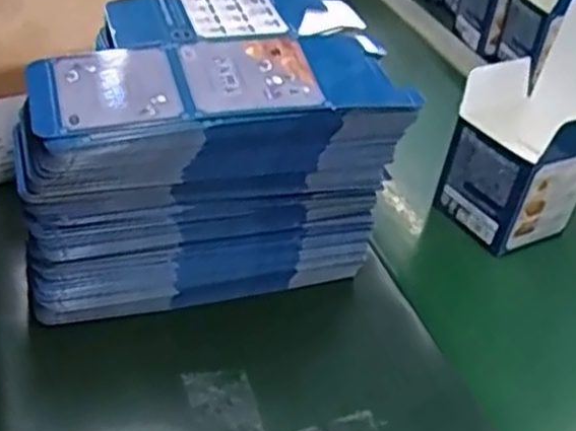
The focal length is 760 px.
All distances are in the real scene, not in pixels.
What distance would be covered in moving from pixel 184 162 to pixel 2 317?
0.173m

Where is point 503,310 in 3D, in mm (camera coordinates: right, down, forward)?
(189, 85, 690)

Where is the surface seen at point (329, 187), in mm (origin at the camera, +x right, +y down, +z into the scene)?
(28, -19, 518)

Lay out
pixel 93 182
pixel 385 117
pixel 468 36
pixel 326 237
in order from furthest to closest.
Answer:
pixel 468 36 > pixel 326 237 > pixel 385 117 > pixel 93 182

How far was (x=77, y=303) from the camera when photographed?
502mm

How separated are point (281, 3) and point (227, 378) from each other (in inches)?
10.50

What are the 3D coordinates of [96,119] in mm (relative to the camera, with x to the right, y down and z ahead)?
(-115, -58, 450)

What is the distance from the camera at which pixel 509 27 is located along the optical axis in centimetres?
88.6

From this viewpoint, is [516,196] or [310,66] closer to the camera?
[310,66]

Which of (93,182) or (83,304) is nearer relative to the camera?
(93,182)

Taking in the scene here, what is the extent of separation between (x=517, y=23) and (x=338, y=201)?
1.507 ft

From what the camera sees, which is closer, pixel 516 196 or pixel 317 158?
pixel 317 158

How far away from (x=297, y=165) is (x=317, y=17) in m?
0.122

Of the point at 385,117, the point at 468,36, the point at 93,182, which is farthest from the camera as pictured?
the point at 468,36

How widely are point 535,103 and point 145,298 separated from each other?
359 mm

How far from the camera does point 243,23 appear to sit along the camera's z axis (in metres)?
0.532

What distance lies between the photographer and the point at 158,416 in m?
0.470

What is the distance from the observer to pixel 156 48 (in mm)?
496

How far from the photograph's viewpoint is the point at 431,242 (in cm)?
68.7

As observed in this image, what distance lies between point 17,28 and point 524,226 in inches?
17.54

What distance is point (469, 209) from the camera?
2.109 feet

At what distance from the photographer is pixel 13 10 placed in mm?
624

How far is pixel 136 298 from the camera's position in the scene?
0.516m
